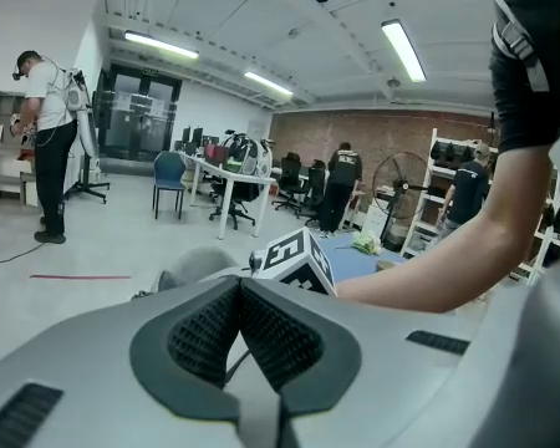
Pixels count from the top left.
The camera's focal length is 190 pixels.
- Looking at this photo, what's the depth of pixel <140, 214>?
- 2.01 meters.
- Is pixel <390, 212> more distant from the camera than 2 meters?
- Yes.
- How far off is pixel <258, 151> from whoever took this picture?
- 2.01 meters.
- If I drew a straight line from pixel <244, 177> to pixel <140, 214>, how long would it be?
- 1.48 meters.
- How far does the camera sit from pixel <244, 177>?
- 1.94 meters.
- How far is pixel <315, 69> from me, looking through this camera?
- 2.99 meters.
- What distance separates pixel <390, 212> from pixel <315, 69>?
- 2.99 meters.
- how far away is pixel <228, 196> from the camera in this shot
- 1.96 meters.
